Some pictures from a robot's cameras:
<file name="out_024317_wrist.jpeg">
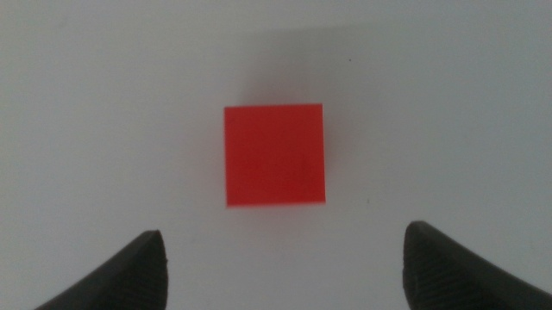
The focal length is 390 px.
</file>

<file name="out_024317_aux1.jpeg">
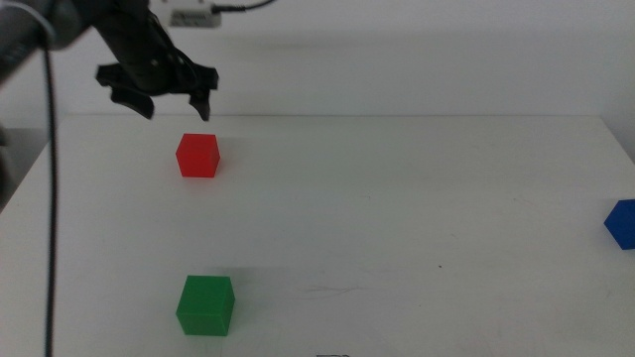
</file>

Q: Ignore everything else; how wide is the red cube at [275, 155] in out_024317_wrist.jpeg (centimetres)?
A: 4.9cm.
